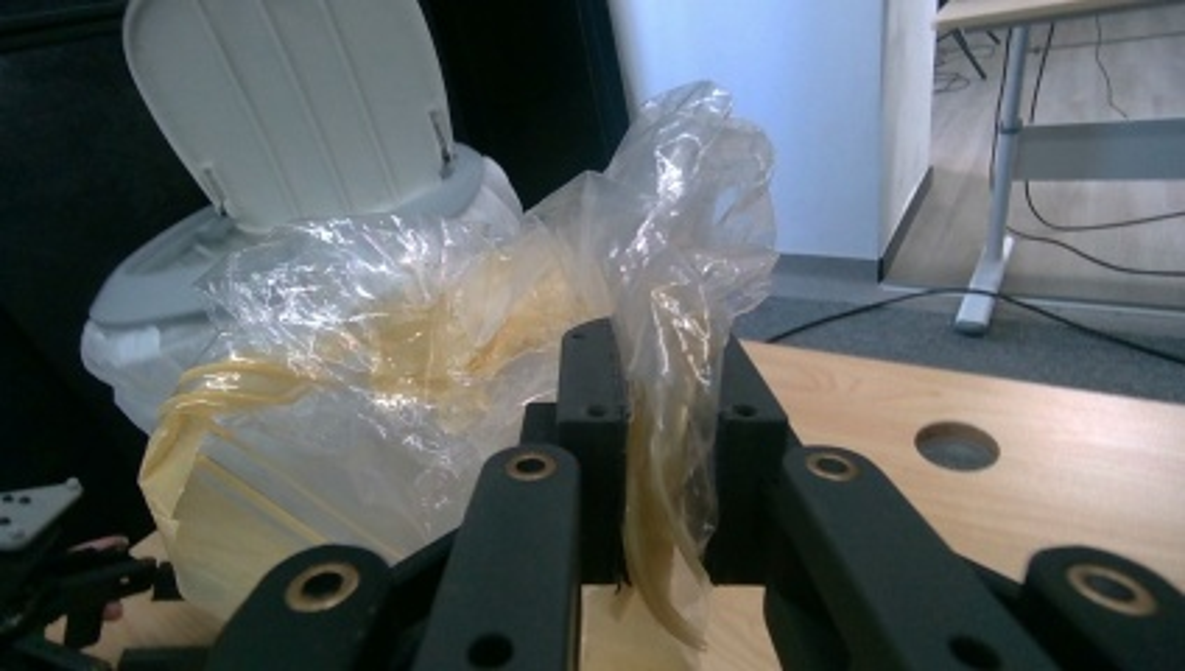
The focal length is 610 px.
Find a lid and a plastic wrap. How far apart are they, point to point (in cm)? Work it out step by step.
Lid: pixel (294, 85), depth ≈ 35.1 cm
Plastic wrap: pixel (392, 320), depth ≈ 19.7 cm
Gap across the image ≈ 17.7 cm
Depth gap = 35.1 − 19.7 = 15.4 cm
Distance = √(gap across the image² + depth gap²) = √(17.7² + 15.4²) = 23.5 cm
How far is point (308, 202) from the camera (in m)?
0.38
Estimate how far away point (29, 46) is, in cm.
91.8
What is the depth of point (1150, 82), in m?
2.33
